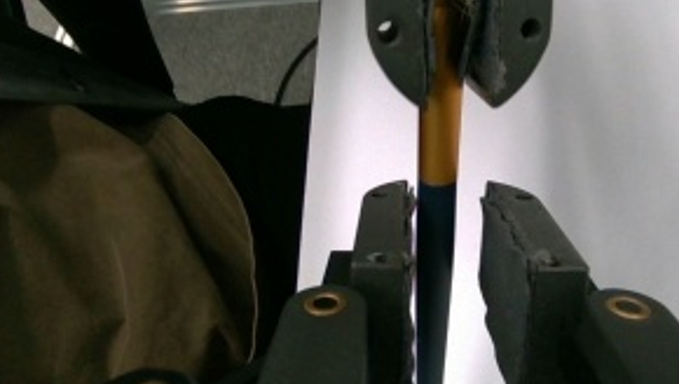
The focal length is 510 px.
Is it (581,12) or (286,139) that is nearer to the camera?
(581,12)

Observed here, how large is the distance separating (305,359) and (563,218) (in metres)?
0.169

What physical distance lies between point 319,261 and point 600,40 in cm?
17.3

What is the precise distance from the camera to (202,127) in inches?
14.28

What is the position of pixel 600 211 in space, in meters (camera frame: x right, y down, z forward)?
(0.108, 0.008, 0.200)

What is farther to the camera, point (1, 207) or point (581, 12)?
point (1, 207)

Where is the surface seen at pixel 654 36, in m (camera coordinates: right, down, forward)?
(0.154, -0.076, 0.232)

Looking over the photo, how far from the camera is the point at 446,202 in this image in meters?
0.092

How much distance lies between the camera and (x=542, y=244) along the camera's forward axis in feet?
0.257

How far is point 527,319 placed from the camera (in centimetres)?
7.5

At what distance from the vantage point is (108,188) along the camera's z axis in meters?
0.306

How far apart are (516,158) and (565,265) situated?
0.514ft

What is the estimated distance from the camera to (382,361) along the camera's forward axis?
0.263 ft

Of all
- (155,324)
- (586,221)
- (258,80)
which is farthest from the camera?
(258,80)

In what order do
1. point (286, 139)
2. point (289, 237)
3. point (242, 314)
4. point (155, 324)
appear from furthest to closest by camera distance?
point (286, 139) > point (289, 237) > point (242, 314) > point (155, 324)

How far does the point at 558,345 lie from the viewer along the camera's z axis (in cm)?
7.5

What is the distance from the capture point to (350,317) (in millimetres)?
71

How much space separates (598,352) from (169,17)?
1272 millimetres

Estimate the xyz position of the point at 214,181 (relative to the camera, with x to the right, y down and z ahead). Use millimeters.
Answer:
(-76, -7, 325)

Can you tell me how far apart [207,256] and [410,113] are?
0.150 meters

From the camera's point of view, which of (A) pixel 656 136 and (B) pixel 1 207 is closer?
(A) pixel 656 136

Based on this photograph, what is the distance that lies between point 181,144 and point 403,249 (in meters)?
0.287

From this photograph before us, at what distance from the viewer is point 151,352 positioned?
269 millimetres
